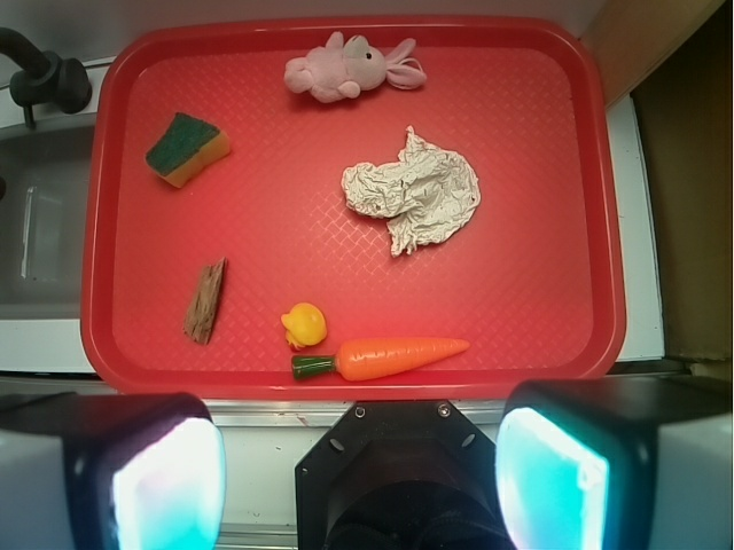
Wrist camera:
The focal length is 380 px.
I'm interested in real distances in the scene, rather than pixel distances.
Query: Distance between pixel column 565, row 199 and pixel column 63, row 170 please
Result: Around 474 mm.
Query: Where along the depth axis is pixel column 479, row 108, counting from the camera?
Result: Around 339 mm.
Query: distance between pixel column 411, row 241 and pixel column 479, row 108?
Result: Around 143 mm.
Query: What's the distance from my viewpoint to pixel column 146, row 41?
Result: Around 334 mm.
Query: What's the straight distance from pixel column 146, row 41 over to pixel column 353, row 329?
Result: Around 329 mm.
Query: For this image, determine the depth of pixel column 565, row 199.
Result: Around 330 mm.
